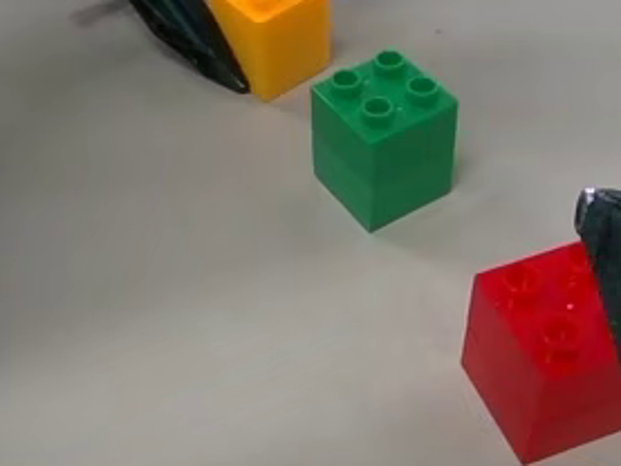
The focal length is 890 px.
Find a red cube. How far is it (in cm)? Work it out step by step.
Pixel: (550, 352)
Edges: (510, 262), (570, 450)
Apparent size = √((570 − 510)² + (450 − 262)²) = 197 px
Actual size ≈ 4.5 cm
Depth = focal length × actual size ÷ apparent size = 890 × 4.5 ÷ 197 = 20.3 cm
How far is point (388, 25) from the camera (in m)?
0.336
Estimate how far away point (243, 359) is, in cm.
23.2
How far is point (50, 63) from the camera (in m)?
0.341
